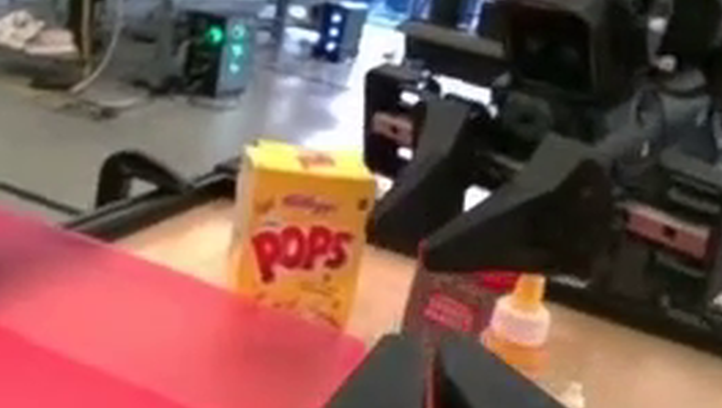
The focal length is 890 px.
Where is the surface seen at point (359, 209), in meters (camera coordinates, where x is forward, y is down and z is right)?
(0.500, 0.003, -0.001)

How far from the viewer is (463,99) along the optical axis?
40.0 centimetres

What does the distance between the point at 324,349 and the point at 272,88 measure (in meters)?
4.953

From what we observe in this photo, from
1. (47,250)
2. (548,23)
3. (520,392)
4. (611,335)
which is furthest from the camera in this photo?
(611,335)

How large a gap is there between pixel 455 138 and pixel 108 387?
8.85 inches

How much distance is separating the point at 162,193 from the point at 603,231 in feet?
1.462

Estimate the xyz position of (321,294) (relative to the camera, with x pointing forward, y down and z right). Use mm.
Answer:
(511, 52, -23)

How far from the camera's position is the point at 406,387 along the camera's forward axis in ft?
0.292

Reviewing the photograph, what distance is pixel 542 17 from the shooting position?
36.6cm

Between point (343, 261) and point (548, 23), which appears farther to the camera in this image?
point (343, 261)

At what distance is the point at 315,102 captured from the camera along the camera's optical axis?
5.128m

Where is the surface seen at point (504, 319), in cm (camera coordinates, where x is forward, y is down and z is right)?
(42.4, 5.5, 6.8)

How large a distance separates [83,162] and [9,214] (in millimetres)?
3198

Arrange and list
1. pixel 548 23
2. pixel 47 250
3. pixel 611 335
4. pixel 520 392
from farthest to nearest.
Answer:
pixel 611 335, pixel 47 250, pixel 548 23, pixel 520 392

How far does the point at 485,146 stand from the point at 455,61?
84.7 centimetres

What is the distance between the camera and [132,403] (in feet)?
1.463

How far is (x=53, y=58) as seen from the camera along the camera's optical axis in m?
4.631

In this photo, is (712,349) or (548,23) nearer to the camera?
(548,23)

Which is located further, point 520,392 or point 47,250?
point 47,250

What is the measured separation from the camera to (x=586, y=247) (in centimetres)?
36.3

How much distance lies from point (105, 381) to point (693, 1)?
0.342 meters

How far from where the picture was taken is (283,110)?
4.946 metres

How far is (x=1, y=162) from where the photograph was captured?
10.873 feet
